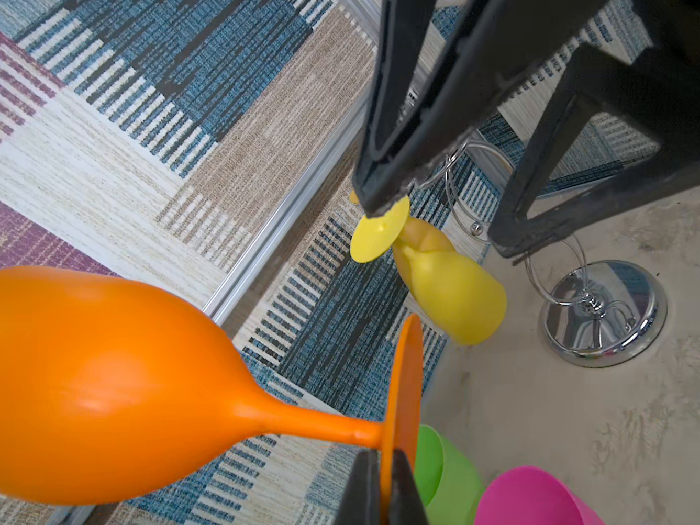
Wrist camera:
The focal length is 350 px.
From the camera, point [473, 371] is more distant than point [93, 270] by 4.3 inches.
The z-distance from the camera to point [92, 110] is 18.1 inches.
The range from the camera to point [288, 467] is 21.5 inches.
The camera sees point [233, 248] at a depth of 20.9 inches.
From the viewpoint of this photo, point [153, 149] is 19.2 inches away.
